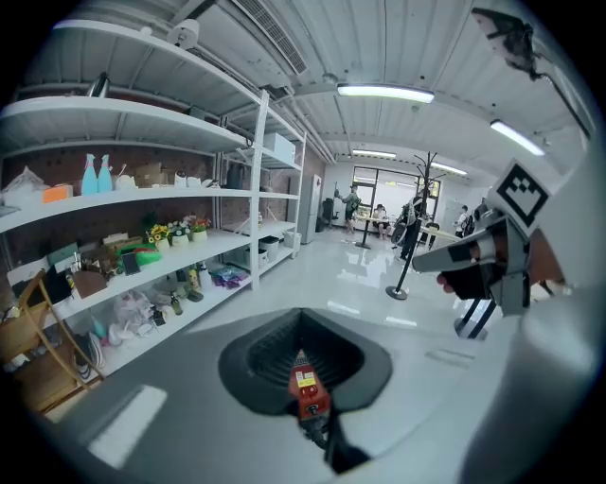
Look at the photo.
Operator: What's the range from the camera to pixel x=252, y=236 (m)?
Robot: 1.26 m.
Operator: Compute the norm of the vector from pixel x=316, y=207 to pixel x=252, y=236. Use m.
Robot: 2.14 m.
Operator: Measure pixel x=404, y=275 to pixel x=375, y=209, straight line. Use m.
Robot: 3.84 m.
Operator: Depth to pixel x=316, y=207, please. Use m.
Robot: 3.10 m.
